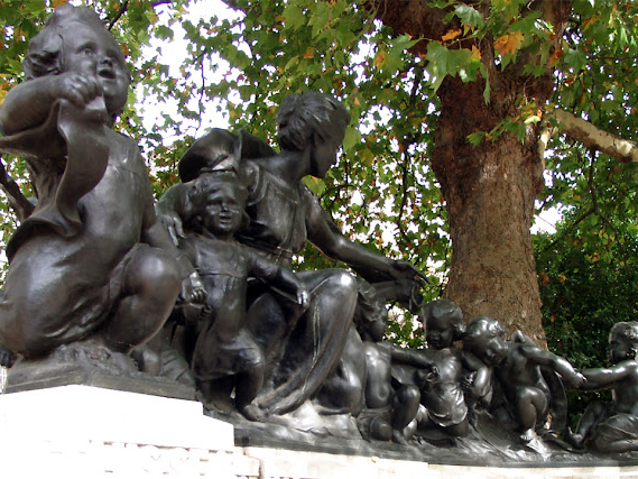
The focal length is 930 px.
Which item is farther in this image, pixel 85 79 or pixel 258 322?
pixel 258 322

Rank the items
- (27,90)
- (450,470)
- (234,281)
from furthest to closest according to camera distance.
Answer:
(450,470), (234,281), (27,90)

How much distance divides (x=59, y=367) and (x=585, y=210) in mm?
11267

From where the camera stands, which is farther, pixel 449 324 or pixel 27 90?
pixel 449 324

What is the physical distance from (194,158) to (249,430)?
5.37 ft

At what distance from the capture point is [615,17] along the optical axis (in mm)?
8305

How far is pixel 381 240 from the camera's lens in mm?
12743

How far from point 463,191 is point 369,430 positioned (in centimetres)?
447

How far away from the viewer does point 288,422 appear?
4.86 m

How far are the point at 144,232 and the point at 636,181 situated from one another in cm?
919

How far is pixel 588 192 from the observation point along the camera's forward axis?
12.4 meters

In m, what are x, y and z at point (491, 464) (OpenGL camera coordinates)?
(1.12, -1.46, -6.05)

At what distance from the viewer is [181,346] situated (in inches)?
184

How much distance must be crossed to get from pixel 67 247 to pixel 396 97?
24.5 ft

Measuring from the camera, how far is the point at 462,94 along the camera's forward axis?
954cm

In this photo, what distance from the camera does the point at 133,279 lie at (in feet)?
12.3

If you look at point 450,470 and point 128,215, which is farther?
point 450,470

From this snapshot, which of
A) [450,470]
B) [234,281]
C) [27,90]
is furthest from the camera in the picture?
[450,470]

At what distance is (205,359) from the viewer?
183 inches

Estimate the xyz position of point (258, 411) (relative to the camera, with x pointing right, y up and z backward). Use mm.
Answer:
(-311, -880, -4786)

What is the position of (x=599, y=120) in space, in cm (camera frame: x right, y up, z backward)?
(352, 149, -1174)

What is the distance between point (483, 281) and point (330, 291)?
4049 mm

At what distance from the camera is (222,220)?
4.84m
